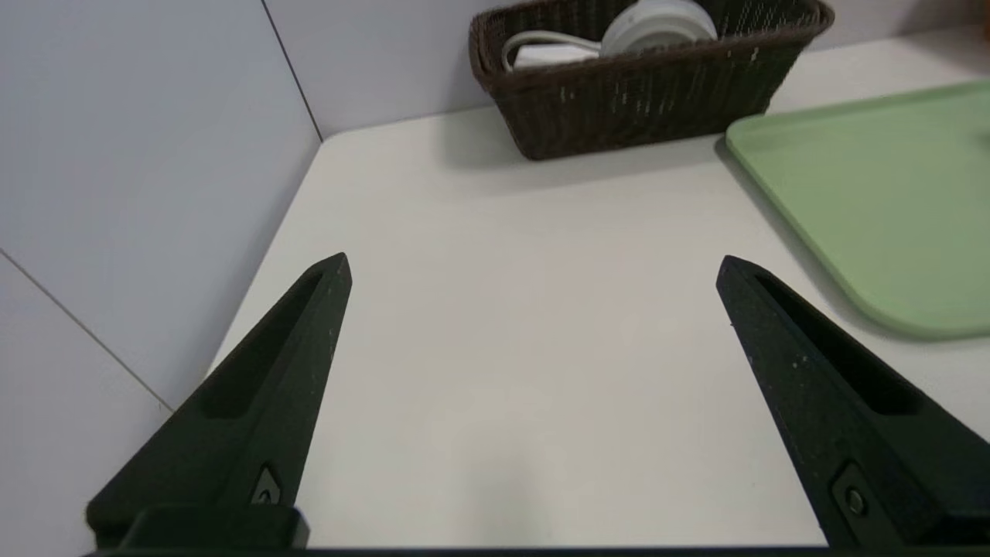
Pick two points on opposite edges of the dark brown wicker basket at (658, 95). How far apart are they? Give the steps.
True span ≈ 26.3 cm
Edge pixels: (476, 79), (783, 79)
Span in pixels = 783 − 476 = 307 px
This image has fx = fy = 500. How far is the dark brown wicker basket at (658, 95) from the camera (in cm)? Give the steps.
Depth = focal length × true span / span in pixels = 500 × 26.3 / 307 = 42.8 cm
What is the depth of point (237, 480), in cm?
6.6
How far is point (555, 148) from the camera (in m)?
0.483
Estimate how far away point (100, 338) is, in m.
0.295
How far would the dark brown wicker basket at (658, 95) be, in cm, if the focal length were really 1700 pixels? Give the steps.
Depth = focal length × true span / span in pixels = 1700 × 26.3 / 307 = 145.6 cm
